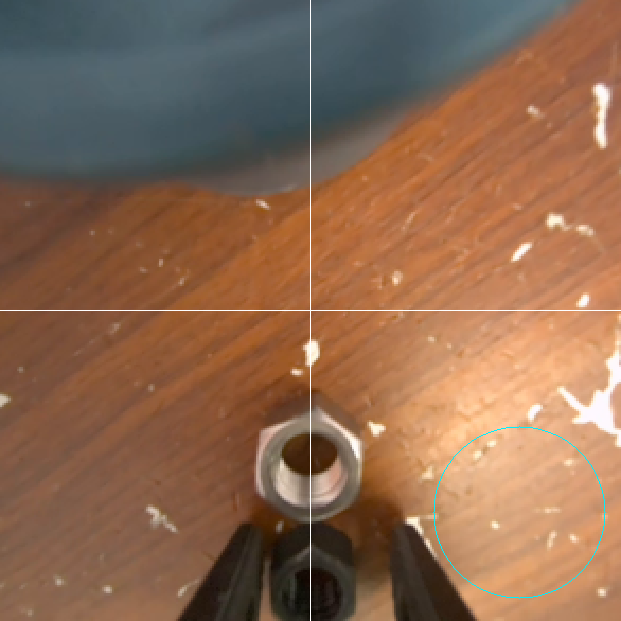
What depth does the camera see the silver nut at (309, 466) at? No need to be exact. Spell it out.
nine centimetres
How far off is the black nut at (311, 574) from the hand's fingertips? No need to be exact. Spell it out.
one centimetre
